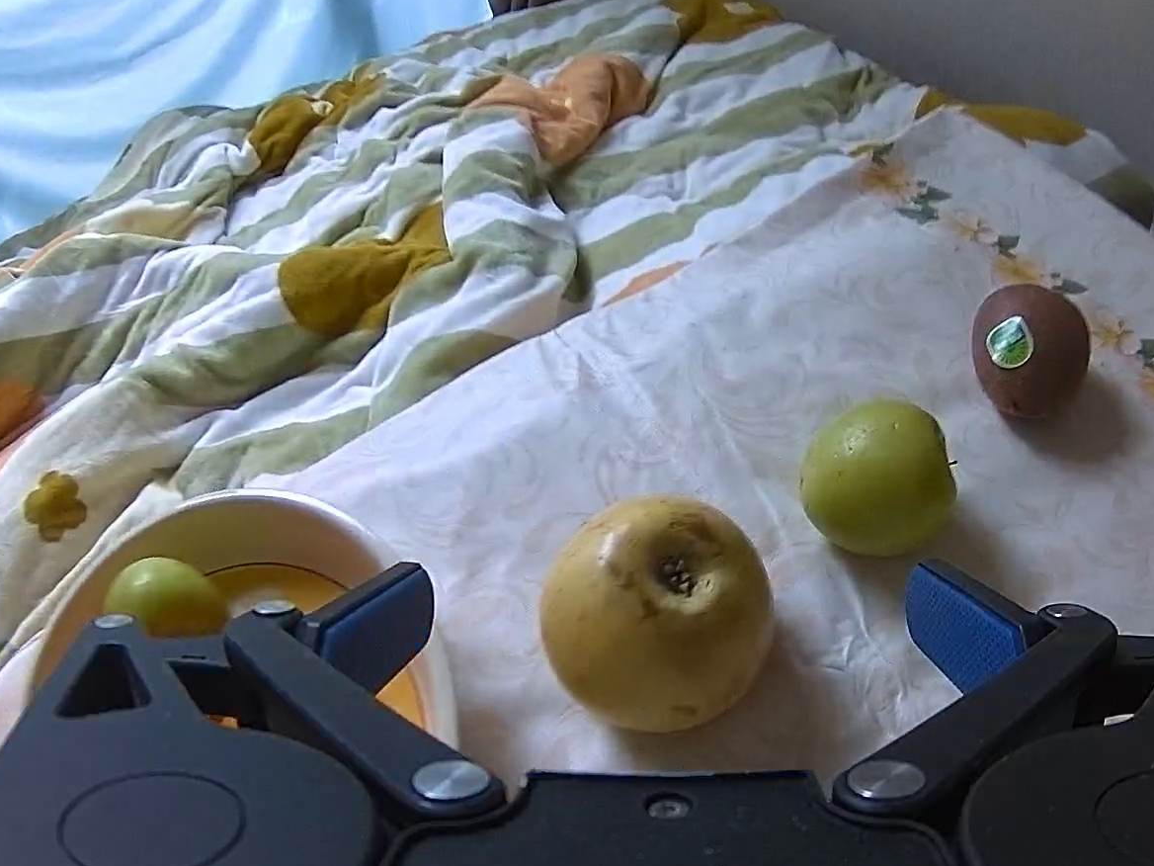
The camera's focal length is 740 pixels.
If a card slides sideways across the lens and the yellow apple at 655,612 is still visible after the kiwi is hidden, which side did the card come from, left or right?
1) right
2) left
1

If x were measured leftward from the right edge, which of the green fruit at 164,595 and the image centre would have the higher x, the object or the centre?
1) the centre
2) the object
2

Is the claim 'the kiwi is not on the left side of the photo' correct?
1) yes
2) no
1

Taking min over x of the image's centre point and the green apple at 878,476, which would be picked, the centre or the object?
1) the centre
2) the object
1

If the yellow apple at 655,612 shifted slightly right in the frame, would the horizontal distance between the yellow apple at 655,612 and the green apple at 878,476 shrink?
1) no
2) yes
2

